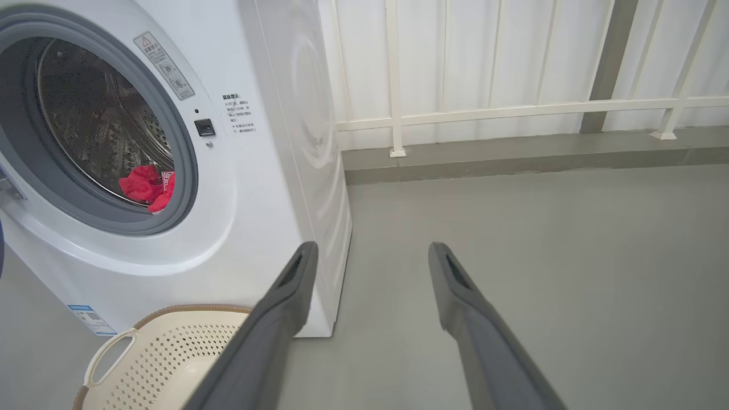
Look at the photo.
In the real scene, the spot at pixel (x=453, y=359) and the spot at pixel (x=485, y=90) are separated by 1052mm, point to point.
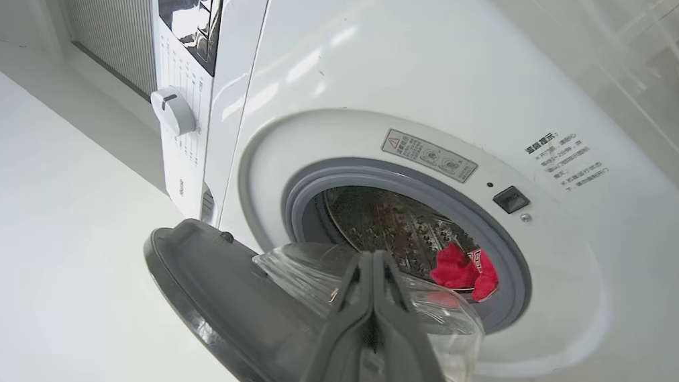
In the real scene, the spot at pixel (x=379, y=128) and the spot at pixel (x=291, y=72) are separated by 86mm, point to point.
